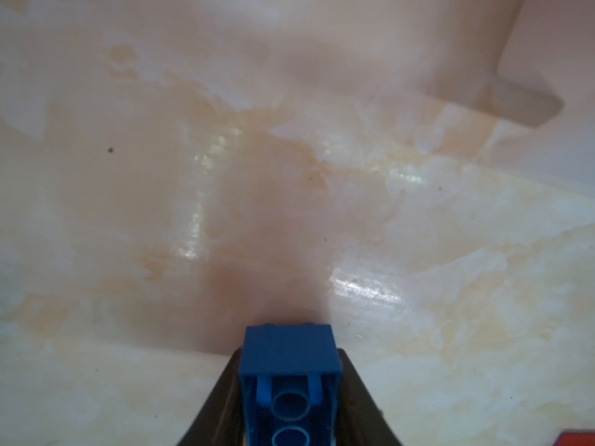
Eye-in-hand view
[INFO] the blue brick at (290, 385) range from camera: 79 millimetres
[INFO] less depth (the surface at (62, 343) vs the surface at (408, 361)): the surface at (62, 343)
[INFO] distance camera to the surface at (524, 94): 80 millimetres
[INFO] Euclidean distance the blue brick at (290, 385) to the surface at (533, 165): 107 millimetres
[INFO] sensor-to-surface at (274, 223) distance: 86 millimetres
